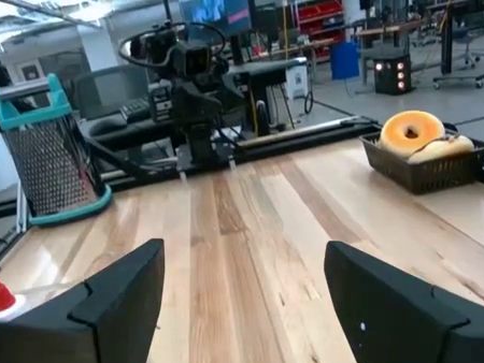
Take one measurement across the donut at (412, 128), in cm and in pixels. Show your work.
True span: about 7.9 cm
Edge pixels: (384, 146), (433, 116)
Span in pixels = sqrt((433 - 384)^2 + (146 - 116)^2) = 57 px
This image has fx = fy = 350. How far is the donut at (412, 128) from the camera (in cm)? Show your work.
Distance from the camera = focal length * true span / span in pixels = 350 * 7.9 / 57 = 48.5 cm
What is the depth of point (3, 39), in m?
4.343
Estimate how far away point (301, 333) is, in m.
0.304
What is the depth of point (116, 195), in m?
0.741
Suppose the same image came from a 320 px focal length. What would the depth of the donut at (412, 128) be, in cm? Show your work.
Distance from the camera = focal length * true span / span in pixels = 320 * 7.9 / 57 = 44.4 cm
